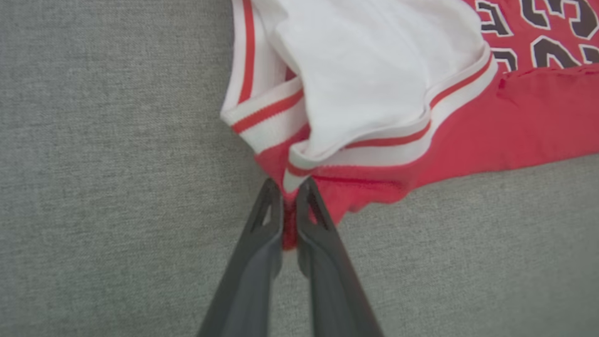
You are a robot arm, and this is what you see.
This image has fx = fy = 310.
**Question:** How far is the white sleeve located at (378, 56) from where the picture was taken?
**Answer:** The distance from the camera to the white sleeve located at (378, 56) is 12.7 centimeters.

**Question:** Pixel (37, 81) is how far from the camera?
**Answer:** The camera is separated from pixel (37, 81) by 12.1 centimeters.

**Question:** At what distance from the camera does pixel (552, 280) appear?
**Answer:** The camera is separated from pixel (552, 280) by 20.4 centimeters.

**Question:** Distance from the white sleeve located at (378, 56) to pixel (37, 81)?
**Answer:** Measured in 3D, the distance from pixel (37, 81) to the white sleeve located at (378, 56) is 14.6 centimeters.

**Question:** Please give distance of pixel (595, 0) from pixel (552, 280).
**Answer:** The Euclidean distance from pixel (595, 0) to pixel (552, 280) measures 22.1 centimeters.

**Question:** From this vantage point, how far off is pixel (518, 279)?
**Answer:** Pixel (518, 279) is at a depth of 19.3 centimeters.

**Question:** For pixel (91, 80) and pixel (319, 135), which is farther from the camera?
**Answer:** Of pixel (91, 80) and pixel (319, 135), the one sitting further away is pixel (91, 80).

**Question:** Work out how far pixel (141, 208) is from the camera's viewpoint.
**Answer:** The estimated depth of pixel (141, 208) from the camera is 12.9 centimeters.

